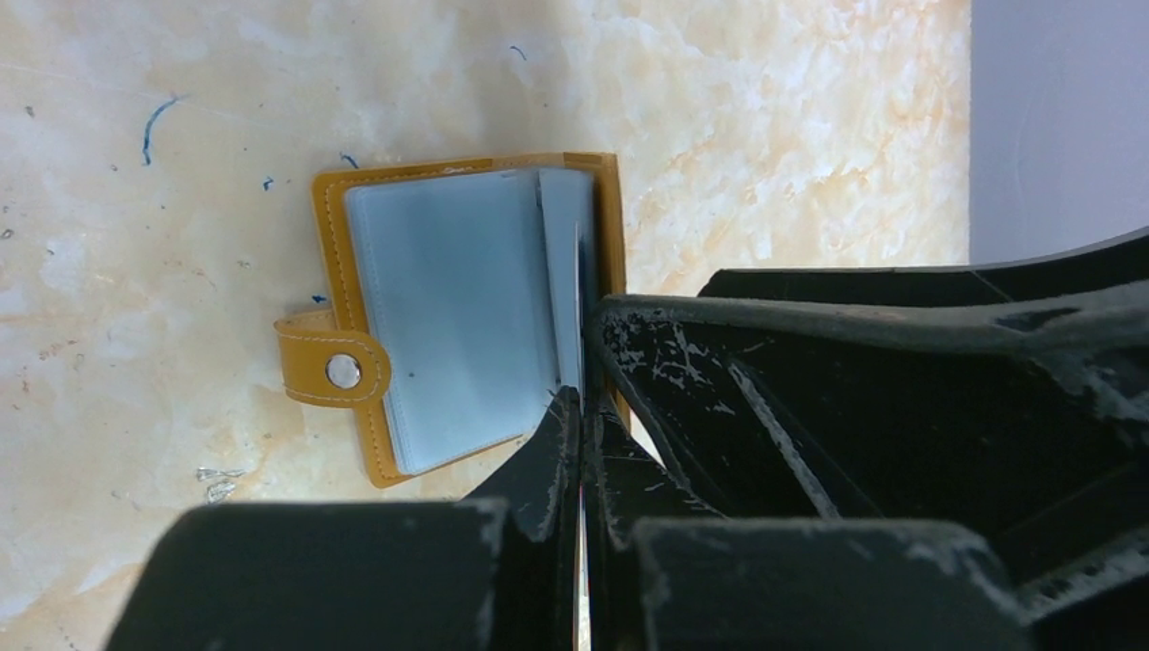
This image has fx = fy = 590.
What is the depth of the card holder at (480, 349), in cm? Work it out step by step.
True size: about 9.8 cm
Edge pixels: (438, 163), (466, 455)
Size in pixels = sqrt((466 - 438)^2 + (455 - 163)^2) = 293 px
Depth = focal length * true size / size in pixels = 590 * 9.8 / 293 = 19.7 cm
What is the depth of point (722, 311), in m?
0.105
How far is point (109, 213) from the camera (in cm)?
14.5
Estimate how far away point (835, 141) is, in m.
0.301
